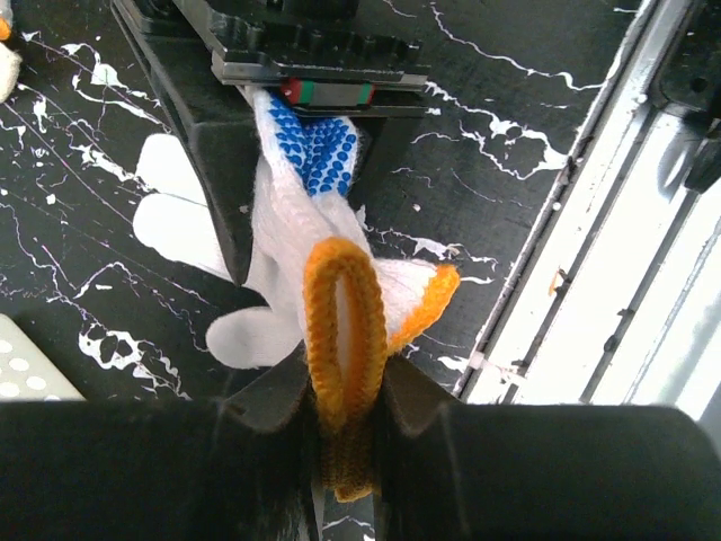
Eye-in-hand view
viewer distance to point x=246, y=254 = 17.1cm.
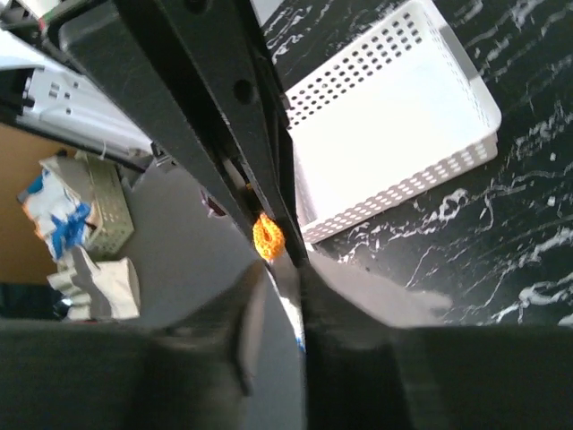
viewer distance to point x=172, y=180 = 78.5cm.
